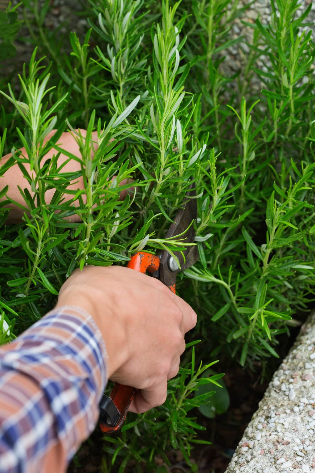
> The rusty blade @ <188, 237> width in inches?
1.0
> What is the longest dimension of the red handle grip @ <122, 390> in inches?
5.2
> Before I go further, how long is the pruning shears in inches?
7.6
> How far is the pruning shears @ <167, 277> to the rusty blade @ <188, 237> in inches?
1.7
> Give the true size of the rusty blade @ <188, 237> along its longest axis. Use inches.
3.2
